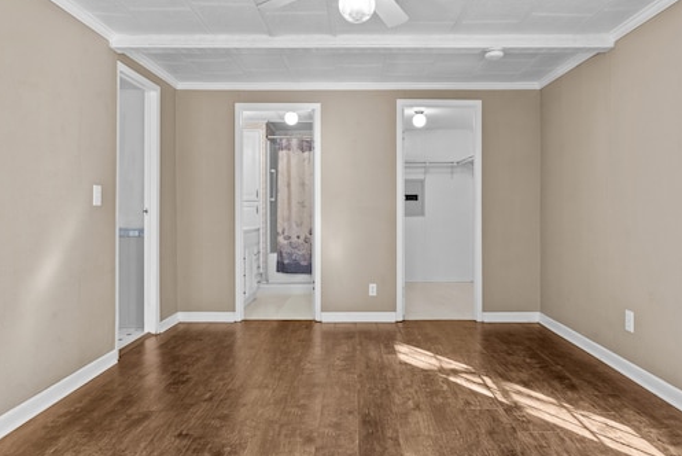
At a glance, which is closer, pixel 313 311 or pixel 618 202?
pixel 618 202

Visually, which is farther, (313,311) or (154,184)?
(313,311)

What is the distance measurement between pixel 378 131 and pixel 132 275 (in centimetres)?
275

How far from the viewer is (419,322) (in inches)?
203

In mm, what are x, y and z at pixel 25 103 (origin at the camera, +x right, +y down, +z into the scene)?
(-1714, -675, 2701)

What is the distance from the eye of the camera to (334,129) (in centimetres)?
511

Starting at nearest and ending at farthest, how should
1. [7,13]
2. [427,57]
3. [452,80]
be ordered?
1. [7,13]
2. [427,57]
3. [452,80]

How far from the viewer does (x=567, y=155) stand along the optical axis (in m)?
4.46

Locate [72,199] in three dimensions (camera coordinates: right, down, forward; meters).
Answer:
(-1.71, -0.18, 3.20)

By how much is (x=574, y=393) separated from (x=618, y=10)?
2.44 metres

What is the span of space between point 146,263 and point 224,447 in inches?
99.4

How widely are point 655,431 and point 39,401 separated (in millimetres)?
3287

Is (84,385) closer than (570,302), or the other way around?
(84,385)

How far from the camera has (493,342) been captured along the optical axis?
439 cm

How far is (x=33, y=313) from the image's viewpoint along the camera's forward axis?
2813 mm

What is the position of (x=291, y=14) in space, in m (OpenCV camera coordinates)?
(-0.32, -1.40, 3.27)

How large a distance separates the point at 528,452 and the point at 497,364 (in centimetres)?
139

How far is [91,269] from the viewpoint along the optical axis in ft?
11.3

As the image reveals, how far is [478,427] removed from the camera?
2668mm

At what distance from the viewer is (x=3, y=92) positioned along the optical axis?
99.3 inches

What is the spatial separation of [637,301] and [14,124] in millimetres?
3925

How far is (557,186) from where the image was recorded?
15.4 feet

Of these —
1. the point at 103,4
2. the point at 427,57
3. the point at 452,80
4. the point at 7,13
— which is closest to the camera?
the point at 7,13
